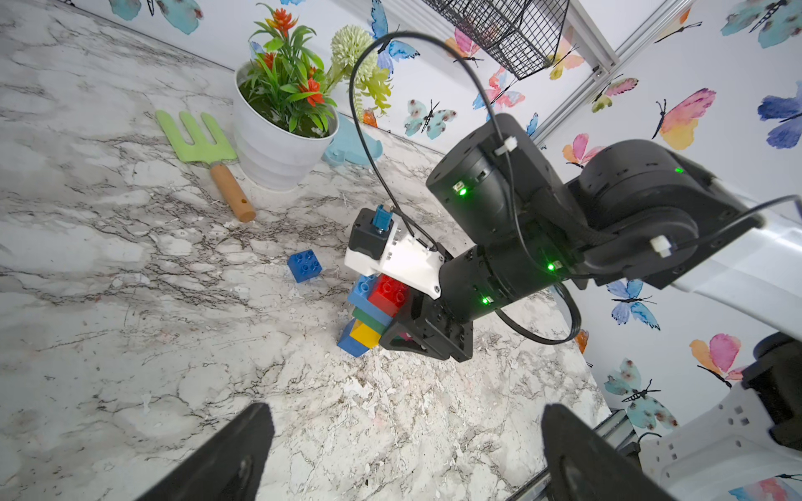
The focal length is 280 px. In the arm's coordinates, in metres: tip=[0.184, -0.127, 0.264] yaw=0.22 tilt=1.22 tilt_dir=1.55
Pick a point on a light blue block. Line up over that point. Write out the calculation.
Light blue block: at (373, 312)
Going straight down, the gripper lands at: (253, 467)
Offset right in the picture ≈ 0.053 m
Offset up in the picture ≈ 0.112 m
Picture right, in the arm's axes = (cos(yaw), sin(yaw)) = (cos(0.22), sin(0.22)) = (0.976, 0.218)
Picture up, in the arm's axes = (-sin(yaw), cos(yaw)) = (-0.218, 0.976)
Move = offset right · picture right + offset up · picture up = 0.053 · (0.976, 0.218) + 0.112 · (-0.218, 0.976) = (0.027, 0.121) m
New position = tip + move = (0.184, -0.127) + (0.027, 0.121) = (0.211, -0.006) m
Length of the move = √(0.027² + 0.121²) = 0.124 m
Lined up before moving (within 0.02 m)? 0.124 ≥ 0.02, so no
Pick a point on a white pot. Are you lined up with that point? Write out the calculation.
White pot: at (273, 151)
Going straight down, the gripper lands at: (253, 467)
Offset right in the picture ≈ -0.086 m (as if seen from straight overhead; perspective puts the point's pixel right of the landing spot)
Offset up in the picture ≈ 0.296 m
Picture right, in the arm's axes = (cos(yaw), sin(yaw)) = (cos(0.22), sin(0.22)) = (0.976, 0.218)
Picture up, in the arm's axes = (-sin(yaw), cos(yaw)) = (-0.218, 0.976)
Move = offset right · picture right + offset up · picture up = -0.086 · (0.976, 0.218) + 0.296 · (-0.218, 0.976) = (-0.148, 0.270) m
New position = tip + move = (0.184, -0.127) + (-0.148, 0.270) = (0.036, 0.143) m
Length of the move = √((-0.148)² + 0.270²) = 0.308 m
Lined up (within 0.02 m)? 0.308 ≥ 0.02, so no
